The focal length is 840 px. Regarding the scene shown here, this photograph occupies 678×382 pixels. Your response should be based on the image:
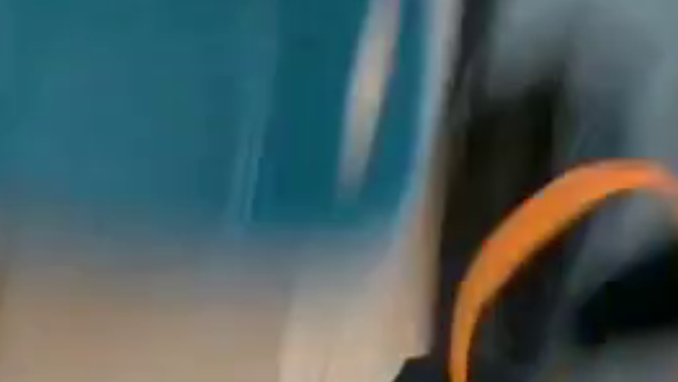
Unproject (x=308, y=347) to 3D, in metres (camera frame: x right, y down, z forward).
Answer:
(-0.008, 0.040, 0.212)

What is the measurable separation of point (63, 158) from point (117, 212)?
17 mm

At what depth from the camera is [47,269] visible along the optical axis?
18.3 cm

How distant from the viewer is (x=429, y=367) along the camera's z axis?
9.9 centimetres

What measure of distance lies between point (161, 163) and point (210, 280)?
0.03m

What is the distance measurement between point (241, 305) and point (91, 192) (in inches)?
1.75

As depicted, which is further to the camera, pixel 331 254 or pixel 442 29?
pixel 442 29

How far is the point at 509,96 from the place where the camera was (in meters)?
0.27

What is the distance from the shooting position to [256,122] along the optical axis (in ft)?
0.70

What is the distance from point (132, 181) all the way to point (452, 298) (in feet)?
0.32

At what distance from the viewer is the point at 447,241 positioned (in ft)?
0.80

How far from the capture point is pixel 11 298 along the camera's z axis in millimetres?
179

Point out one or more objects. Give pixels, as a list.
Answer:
- orange rubber band (596, 326)

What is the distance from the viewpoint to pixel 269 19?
0.22 m

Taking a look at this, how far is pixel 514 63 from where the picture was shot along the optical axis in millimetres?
269

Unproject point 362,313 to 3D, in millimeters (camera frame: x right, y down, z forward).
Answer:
(6, 33, 223)

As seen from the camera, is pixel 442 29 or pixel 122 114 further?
pixel 442 29
